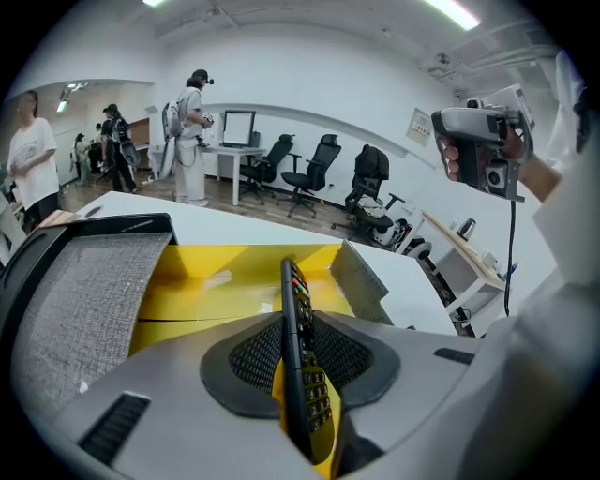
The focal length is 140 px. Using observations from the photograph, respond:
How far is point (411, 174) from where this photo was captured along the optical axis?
6.799 ft

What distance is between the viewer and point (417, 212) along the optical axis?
7.794 ft

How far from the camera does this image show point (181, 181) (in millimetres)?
1407

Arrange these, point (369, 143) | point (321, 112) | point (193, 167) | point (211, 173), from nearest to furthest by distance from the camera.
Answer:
point (193, 167)
point (321, 112)
point (369, 143)
point (211, 173)

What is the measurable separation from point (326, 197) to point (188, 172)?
7.396ft

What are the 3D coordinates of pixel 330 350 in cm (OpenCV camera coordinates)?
(2.1, 7.4, 8.3)

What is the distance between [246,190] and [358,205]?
175.8 cm

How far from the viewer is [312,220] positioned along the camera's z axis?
2.019 meters

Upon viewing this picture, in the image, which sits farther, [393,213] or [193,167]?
[393,213]

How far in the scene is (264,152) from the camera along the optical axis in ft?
7.274

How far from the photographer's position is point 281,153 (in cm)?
194.9

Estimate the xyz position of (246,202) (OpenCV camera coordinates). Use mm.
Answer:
(-803, -618, 2008)

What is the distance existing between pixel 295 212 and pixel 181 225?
1.942 m

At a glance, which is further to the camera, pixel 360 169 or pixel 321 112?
pixel 321 112

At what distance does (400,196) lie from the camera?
7.656 ft

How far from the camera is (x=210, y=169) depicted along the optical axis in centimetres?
239.1

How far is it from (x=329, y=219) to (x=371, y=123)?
1739 millimetres

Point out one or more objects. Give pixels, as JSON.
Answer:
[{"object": "open yellow container", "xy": [215, 280]}, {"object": "black remote control", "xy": [297, 357]}]
